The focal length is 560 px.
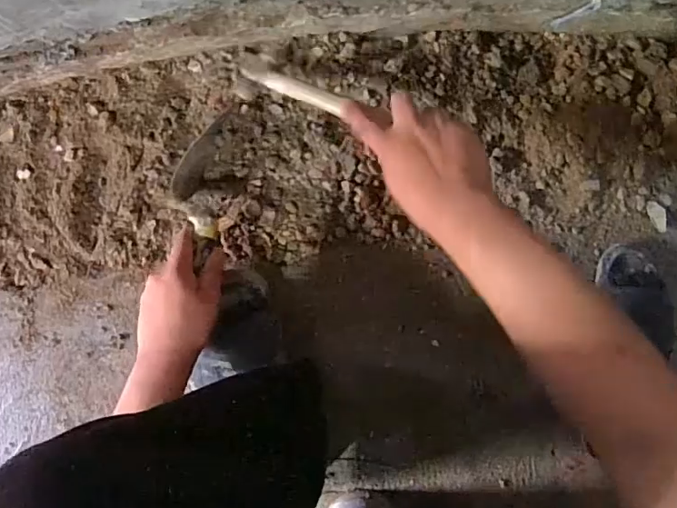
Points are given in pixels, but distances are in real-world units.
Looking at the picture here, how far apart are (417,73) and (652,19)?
33.5 cm

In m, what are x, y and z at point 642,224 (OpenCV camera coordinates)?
(0.421, -0.049, 0.695)

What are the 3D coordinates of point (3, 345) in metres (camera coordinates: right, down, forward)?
(-0.454, 0.118, 0.658)

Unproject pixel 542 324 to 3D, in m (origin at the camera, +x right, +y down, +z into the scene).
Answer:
(0.156, 0.051, 0.406)

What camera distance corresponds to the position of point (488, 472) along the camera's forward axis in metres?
0.72

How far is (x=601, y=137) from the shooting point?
2.218 ft

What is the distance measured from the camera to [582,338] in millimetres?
382

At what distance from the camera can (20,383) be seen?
2.186 feet

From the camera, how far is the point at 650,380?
0.34 metres

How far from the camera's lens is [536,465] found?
0.73 meters

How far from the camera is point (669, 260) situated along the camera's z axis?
68.6 cm

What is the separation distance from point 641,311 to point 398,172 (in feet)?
1.37

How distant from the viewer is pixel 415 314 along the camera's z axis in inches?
27.57

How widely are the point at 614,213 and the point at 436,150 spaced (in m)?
0.35

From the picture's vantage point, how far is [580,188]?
2.257 ft
